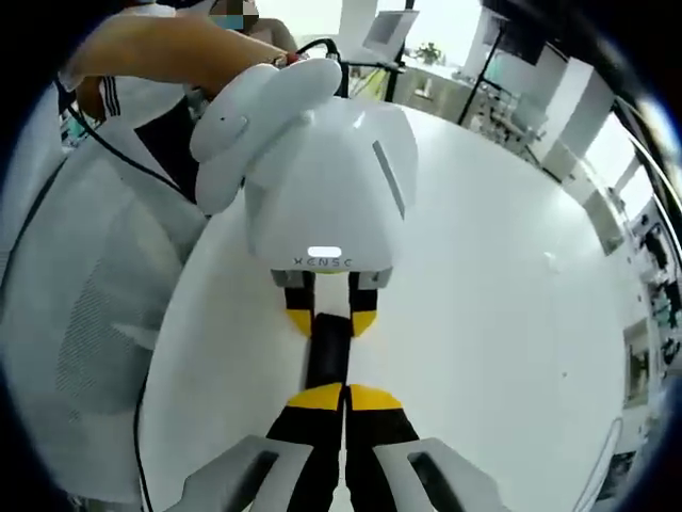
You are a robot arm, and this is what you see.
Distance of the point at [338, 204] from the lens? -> 62 millimetres
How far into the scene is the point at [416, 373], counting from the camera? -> 211 millimetres
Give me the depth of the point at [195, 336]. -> 202 millimetres
